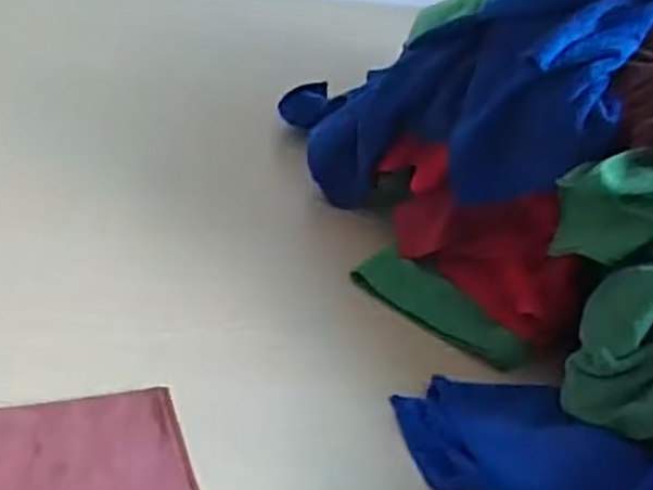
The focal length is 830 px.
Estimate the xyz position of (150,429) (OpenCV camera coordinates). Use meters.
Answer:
(-0.118, 0.124, 0.548)

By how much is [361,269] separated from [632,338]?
0.850ft

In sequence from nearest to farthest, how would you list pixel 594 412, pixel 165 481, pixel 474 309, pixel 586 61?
pixel 165 481 < pixel 594 412 < pixel 586 61 < pixel 474 309

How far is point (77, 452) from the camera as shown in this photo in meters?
0.522

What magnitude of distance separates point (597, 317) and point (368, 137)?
0.305 m

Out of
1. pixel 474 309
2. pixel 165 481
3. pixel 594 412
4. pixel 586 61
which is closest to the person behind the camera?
pixel 165 481

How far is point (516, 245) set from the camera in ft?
2.308

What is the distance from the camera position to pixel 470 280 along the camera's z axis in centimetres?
71.8

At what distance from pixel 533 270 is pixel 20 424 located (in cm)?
42.6

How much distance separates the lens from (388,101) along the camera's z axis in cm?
78.4

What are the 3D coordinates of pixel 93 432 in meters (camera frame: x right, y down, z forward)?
(-0.152, 0.123, 0.537)

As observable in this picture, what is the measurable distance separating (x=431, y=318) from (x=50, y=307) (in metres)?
0.351

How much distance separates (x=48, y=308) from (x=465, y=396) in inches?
15.59

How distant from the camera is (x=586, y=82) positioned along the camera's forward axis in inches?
24.97

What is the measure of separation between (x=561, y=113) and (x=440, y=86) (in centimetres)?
14.2

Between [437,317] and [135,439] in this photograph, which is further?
[437,317]

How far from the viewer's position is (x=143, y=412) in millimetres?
558

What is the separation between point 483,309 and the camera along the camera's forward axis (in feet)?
2.308

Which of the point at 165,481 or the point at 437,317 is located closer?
the point at 165,481

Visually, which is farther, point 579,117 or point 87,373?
point 87,373

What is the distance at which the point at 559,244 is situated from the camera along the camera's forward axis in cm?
68.4

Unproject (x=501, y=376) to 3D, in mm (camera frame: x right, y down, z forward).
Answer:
(140, 105, 654)

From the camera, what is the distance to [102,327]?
75.9 cm
